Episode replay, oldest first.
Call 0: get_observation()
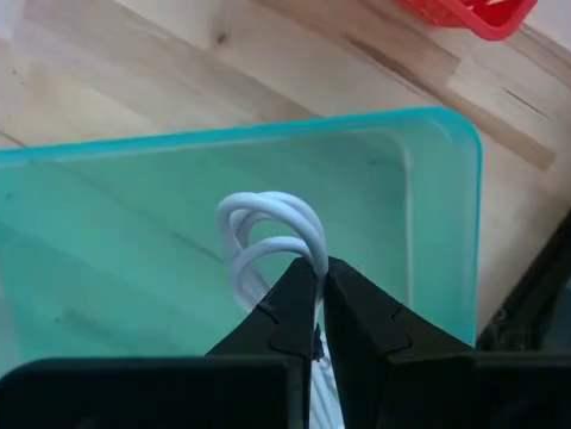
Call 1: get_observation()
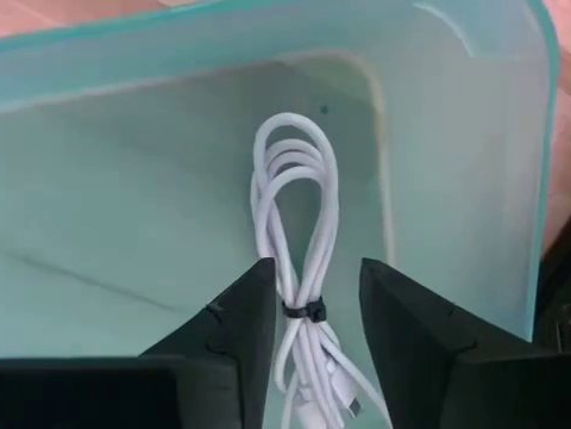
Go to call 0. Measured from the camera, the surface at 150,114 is 202 millimeters away.
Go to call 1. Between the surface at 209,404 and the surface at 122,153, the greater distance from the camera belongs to the surface at 122,153.
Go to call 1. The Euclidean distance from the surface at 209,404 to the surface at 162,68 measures 102 millimeters.
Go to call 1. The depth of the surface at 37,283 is 137 millimeters.
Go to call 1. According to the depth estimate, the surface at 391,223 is 142 millimeters from the camera.
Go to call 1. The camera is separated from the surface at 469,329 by 66 millimeters.
